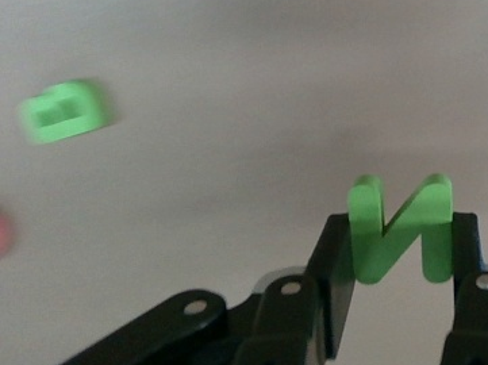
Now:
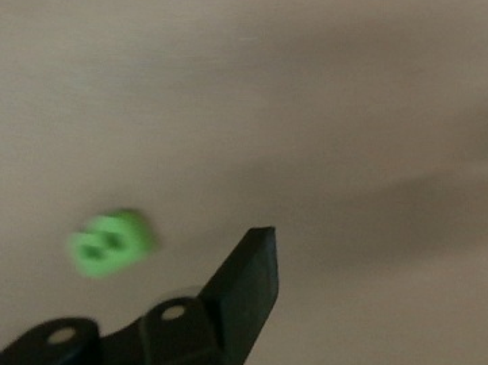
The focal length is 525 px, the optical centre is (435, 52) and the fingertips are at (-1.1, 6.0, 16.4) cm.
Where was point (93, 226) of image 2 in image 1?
[50, 92]
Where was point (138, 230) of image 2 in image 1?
[96, 99]
